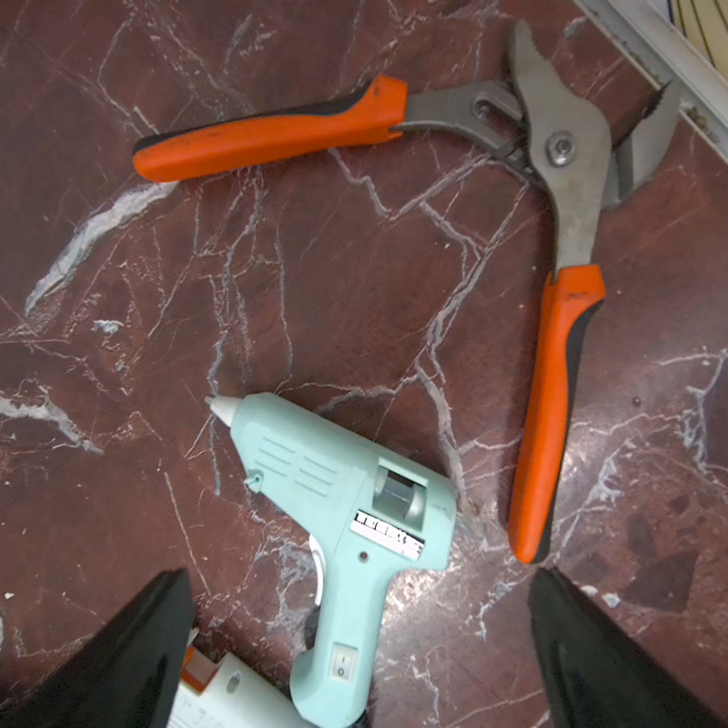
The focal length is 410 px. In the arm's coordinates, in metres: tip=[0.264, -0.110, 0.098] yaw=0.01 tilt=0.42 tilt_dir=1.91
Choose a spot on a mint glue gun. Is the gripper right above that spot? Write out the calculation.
Mint glue gun: pixel (373, 506)
Going straight down, the gripper lands at: (384, 483)
Offset right in the picture ≈ -0.004 m
Offset up in the picture ≈ -0.009 m
Picture right, in the arm's axes = (cos(yaw), sin(yaw)) = (cos(0.01), sin(0.01)) = (1.000, 0.010)
Picture up, in the arm's axes = (-sin(yaw), cos(yaw)) = (-0.010, 1.000)
Move = offset right * picture right + offset up * picture up = -0.004 * (1.000, 0.010) + (-0.009) * (-0.010, 1.000) = (-0.004, -0.009) m
New position = tip + move = (0.264, -0.110) + (-0.004, -0.009) = (0.260, -0.119) m
Distance to move = sqrt((-0.004)^2 + (-0.009)^2) = 0.010 m
Lined up (within 0.02 m)? 0.010 < 0.02, so yes
